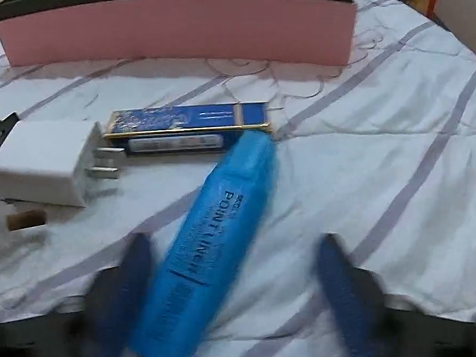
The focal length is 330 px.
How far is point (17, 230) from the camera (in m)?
0.123
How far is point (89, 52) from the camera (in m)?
0.223
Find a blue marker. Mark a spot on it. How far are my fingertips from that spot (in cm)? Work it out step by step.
Where the fingertips would meet: pixel (234, 248), depth ≈ 12.9 cm
Blue marker: pixel (196, 275), depth ≈ 10.1 cm
Ahead = object depth - fingertip depth = 10.1 - 12.9 = -2.8 cm
Right of the fingertips ≈ -1.3 cm
Down from the fingertips ≈ 0.1 cm
Distance = sqrt(ahead^2 + right^2 + down^2) = sqrt((-2.8)^2 + (-1.3)^2 + 0.1^2) = 3.1 cm
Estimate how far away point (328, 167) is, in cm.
14.4
